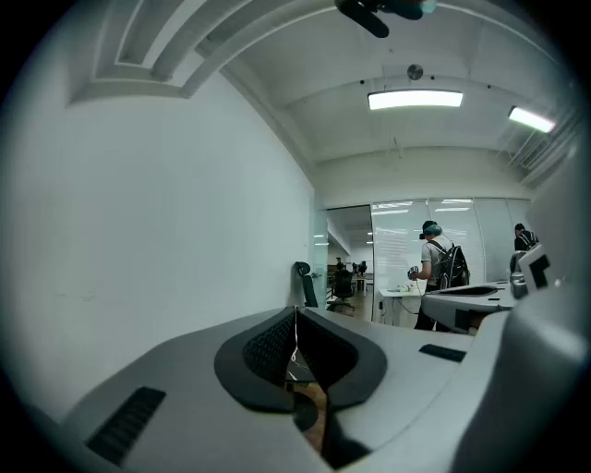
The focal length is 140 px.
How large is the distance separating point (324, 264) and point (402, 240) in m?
1.54

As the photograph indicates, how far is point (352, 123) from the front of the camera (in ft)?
6.04

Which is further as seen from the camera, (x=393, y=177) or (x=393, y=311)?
(x=393, y=177)

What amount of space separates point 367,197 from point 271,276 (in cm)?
245.0

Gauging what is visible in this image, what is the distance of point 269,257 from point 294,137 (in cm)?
233.7

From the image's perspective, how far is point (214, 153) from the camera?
72.4cm

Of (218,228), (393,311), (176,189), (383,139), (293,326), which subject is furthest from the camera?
(383,139)

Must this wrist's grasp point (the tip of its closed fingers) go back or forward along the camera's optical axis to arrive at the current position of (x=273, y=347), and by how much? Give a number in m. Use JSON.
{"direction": "back", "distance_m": 0.034}

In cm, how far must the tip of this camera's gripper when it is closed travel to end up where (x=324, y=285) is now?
261.6

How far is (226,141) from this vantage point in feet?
2.62

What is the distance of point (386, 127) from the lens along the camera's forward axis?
1757 mm

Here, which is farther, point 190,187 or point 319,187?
point 319,187

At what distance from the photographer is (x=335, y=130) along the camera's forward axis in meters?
2.08

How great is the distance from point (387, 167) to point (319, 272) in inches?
101.95

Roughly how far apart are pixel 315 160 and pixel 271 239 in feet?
8.56

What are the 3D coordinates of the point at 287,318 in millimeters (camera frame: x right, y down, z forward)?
(-5, 58, 92)

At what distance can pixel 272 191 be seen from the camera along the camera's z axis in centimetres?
130.3

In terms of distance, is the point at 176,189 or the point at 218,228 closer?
the point at 176,189

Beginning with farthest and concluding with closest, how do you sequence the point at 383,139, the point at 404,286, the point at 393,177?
the point at 393,177
the point at 383,139
the point at 404,286

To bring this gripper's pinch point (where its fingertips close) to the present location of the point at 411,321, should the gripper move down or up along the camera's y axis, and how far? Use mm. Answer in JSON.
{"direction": "down", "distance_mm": 1152}

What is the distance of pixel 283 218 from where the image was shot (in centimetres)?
147.0

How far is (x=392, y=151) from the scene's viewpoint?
237.6 centimetres

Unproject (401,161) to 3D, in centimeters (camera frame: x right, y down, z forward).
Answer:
(226.9, -163.9, 229.1)

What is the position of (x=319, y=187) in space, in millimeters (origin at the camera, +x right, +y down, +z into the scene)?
(582, -1162, 3009)

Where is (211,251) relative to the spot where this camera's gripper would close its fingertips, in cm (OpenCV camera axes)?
(-47.8, 2.3, 60.6)

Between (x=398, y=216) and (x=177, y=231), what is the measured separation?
10.158 ft

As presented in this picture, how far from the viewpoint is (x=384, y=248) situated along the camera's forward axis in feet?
7.56
